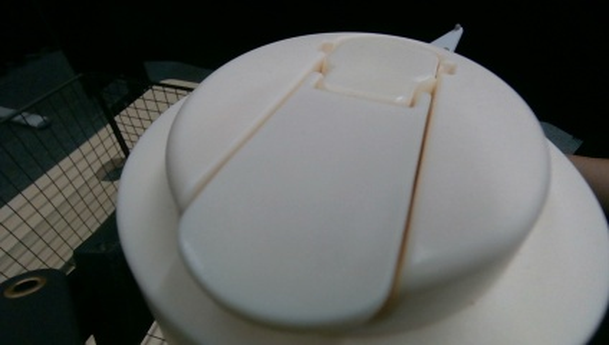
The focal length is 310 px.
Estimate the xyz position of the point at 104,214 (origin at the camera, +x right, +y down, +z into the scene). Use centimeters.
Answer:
(-24.9, 5.2, 38.5)

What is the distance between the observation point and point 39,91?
173.5 cm

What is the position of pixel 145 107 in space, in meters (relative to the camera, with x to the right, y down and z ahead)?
(-0.283, -0.117, 0.552)

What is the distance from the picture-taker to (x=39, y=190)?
1.332ft

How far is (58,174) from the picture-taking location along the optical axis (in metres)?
0.429

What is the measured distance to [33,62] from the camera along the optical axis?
1.970 m

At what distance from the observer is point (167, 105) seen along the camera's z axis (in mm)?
558

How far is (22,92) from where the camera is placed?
5.629 feet

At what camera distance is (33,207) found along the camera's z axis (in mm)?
386

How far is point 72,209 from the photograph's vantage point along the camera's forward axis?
38.8cm

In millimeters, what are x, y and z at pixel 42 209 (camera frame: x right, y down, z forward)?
(-327, 45, 385)

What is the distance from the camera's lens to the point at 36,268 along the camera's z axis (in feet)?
1.087
